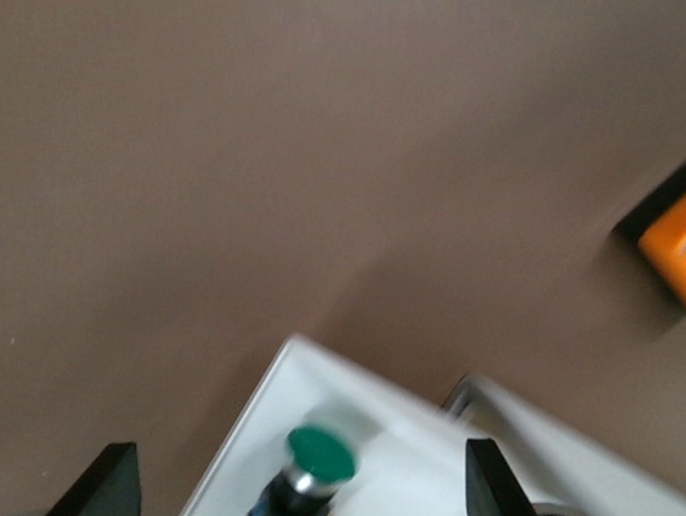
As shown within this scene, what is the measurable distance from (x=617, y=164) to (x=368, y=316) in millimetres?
193

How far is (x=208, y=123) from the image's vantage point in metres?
0.33

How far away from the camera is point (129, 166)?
33.2cm

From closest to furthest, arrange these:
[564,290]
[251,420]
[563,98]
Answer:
1. [251,420]
2. [563,98]
3. [564,290]

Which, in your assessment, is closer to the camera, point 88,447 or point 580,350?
point 88,447

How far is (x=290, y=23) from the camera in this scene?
1.064 ft

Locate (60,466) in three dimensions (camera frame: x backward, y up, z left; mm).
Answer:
(-366, -139, 187)

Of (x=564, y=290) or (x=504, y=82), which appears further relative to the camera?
(x=564, y=290)

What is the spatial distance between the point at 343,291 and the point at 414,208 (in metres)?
0.07

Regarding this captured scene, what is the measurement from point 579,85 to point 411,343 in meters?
0.20

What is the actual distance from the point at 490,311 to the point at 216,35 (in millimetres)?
248

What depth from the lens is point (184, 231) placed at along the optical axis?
343 mm

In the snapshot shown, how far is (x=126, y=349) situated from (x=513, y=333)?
0.844 ft

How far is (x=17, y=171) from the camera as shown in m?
0.32

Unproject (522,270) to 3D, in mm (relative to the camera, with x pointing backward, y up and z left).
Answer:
(-373, -8, -120)

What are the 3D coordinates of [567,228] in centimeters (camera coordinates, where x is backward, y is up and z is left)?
(-37.0, 2.0, -15.0)

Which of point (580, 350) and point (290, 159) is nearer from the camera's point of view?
point (290, 159)

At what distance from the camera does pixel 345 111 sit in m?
0.34

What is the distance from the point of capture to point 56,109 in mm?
320

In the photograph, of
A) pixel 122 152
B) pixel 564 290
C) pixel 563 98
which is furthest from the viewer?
pixel 564 290

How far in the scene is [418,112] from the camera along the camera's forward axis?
0.34 metres

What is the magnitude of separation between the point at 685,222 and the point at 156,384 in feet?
1.10

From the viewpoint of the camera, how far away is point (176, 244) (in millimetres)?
345
